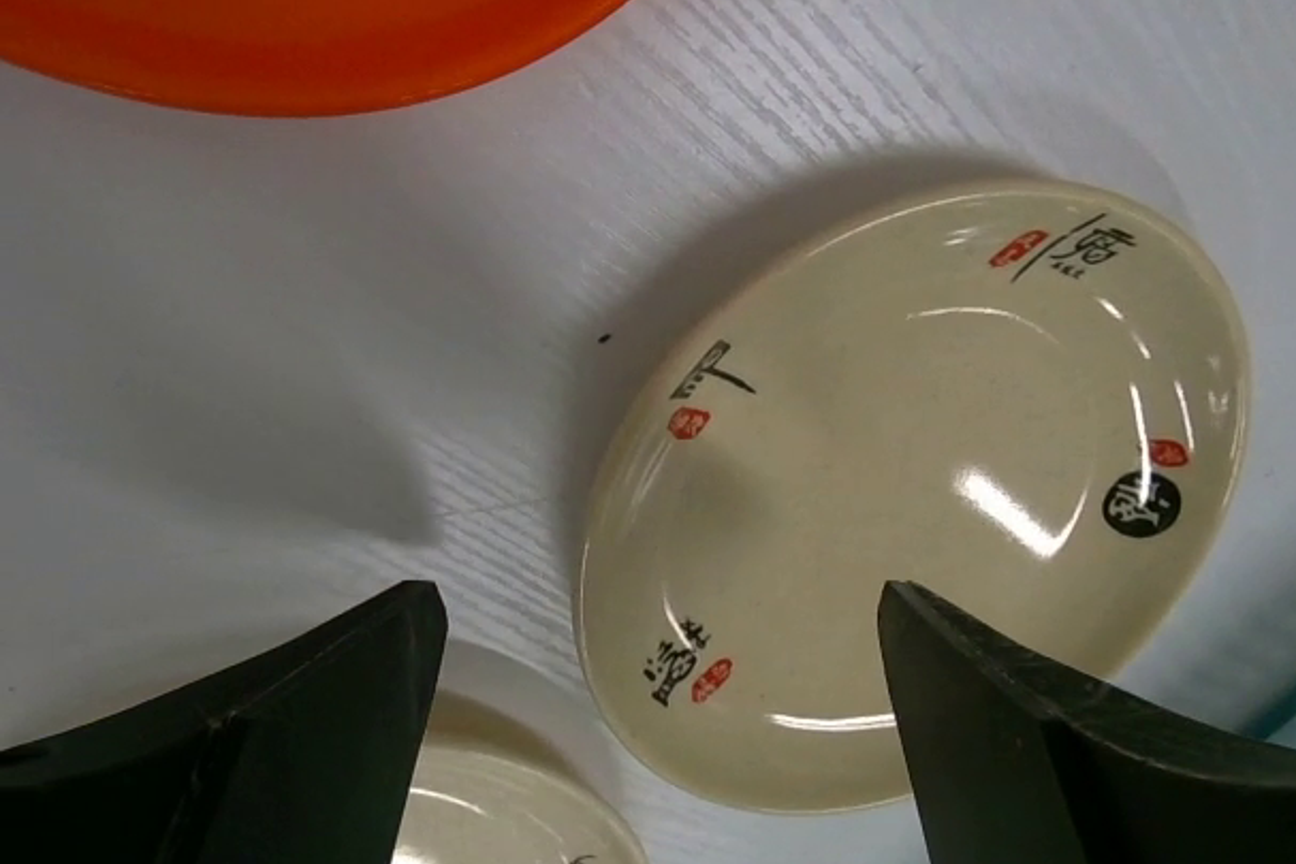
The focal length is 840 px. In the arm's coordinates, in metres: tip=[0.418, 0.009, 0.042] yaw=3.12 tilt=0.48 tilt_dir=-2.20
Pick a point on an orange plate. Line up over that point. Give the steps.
Orange plate: at (240, 48)
Spot straight below the gripper: (630, 541)
Offset right in the image ≈ -0.050 m
Offset up in the image ≈ 0.087 m
Image right, in the arm's axes = (cos(yaw), sin(yaw)) = (cos(3.12), sin(3.12)) = (-1.000, 0.022)
Image up, in the arm's axes = (-sin(yaw), cos(yaw)) = (-0.022, -1.000)
Move = offset right × image right + offset up × image up = -0.050 × (-1.000, 0.022) + 0.087 × (-0.022, -1.000) = (0.048, -0.088) m
Target = tip + move = (0.418, 0.009) + (0.048, -0.088) = (0.466, -0.079) m
Length of the move = √(0.048² + (-0.088)²) = 0.100 m
Lined up before the move (within 0.02 m)? 0.100 ≥ 0.02, so no
